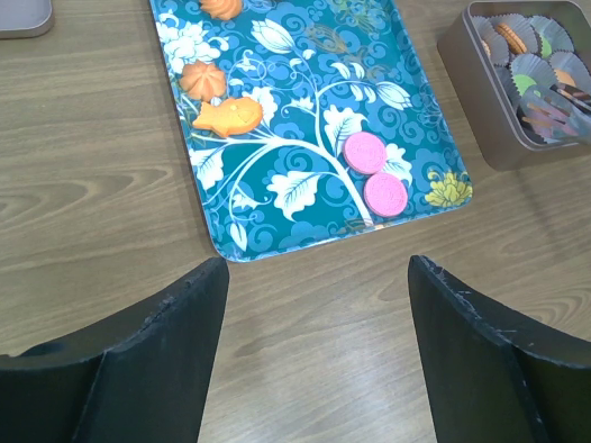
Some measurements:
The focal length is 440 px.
Input: Where along the depth axis is the spot at (x=288, y=150), counting from the camera?
A: 41 cm
B: 23 cm
Output: A
Input: which is deeper the spot at (x=400, y=90) or the spot at (x=49, y=346)
A: the spot at (x=49, y=346)
B: the spot at (x=400, y=90)
Output: B
Input: What's the distance between the spot at (x=300, y=173) and the spot at (x=400, y=90)?
A: 10 cm
B: 16 cm
Output: B
Input: What distance separates the spot at (x=330, y=371) from the camera?
A: 60 cm
B: 36 cm
Output: B
Input: Report the depth value at the spot at (x=393, y=377).
A: 37 cm
B: 21 cm
Output: A
